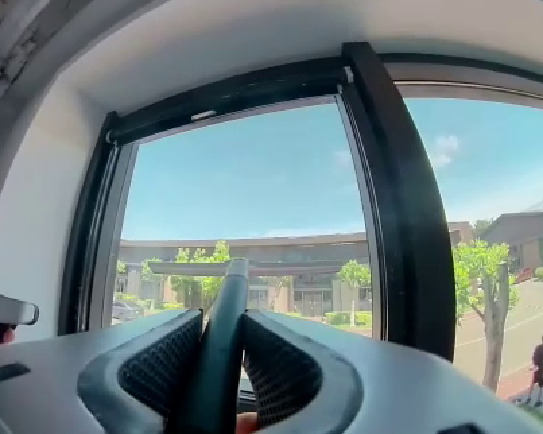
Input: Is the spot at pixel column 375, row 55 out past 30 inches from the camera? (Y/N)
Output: N.
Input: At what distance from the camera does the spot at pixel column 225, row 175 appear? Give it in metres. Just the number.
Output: 0.613
